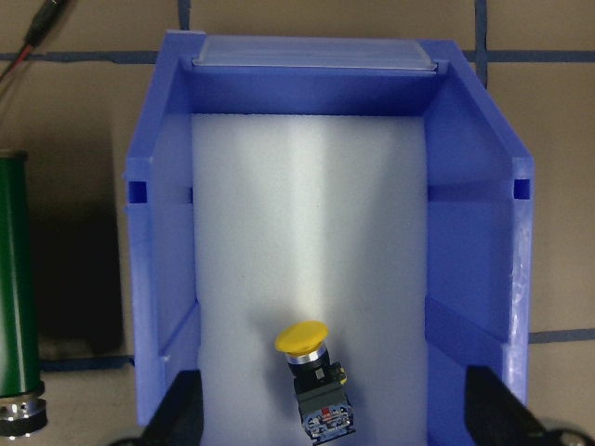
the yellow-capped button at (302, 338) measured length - 38 millimeters.
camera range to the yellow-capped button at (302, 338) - 300 millimeters.
